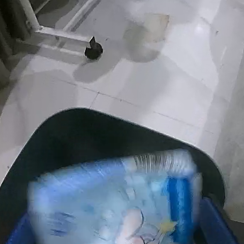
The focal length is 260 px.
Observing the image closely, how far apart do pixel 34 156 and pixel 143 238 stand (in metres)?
0.22

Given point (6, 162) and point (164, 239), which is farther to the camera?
point (6, 162)

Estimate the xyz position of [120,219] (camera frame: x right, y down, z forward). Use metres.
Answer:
(0.000, 0.035, 0.087)

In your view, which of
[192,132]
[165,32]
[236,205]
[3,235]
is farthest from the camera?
[165,32]

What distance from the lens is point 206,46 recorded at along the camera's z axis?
690 millimetres

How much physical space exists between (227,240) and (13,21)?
76.5cm

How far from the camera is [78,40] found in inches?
26.24

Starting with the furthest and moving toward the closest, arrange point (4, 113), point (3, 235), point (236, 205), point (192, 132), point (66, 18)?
point (66, 18) → point (4, 113) → point (192, 132) → point (236, 205) → point (3, 235)

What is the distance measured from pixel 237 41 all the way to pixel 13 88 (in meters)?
0.68

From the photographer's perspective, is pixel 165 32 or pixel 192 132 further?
pixel 165 32

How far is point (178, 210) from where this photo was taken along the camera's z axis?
0.09 metres

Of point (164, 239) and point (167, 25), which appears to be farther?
point (167, 25)

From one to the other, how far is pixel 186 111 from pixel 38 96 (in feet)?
1.27

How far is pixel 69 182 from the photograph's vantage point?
84 millimetres

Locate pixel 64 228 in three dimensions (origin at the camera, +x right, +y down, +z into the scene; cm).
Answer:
(-2.0, 3.8, 8.3)

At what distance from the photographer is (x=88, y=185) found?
0.278ft

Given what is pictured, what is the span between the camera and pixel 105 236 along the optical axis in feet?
0.28

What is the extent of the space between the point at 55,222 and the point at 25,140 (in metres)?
0.57

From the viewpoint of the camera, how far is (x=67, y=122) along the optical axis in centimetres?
29.7

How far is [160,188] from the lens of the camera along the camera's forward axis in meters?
0.09

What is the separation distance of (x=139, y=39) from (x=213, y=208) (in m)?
0.70

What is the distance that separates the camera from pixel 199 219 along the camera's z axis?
0.308 ft

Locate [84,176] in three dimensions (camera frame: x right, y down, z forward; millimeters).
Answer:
(-13, 19, 85)
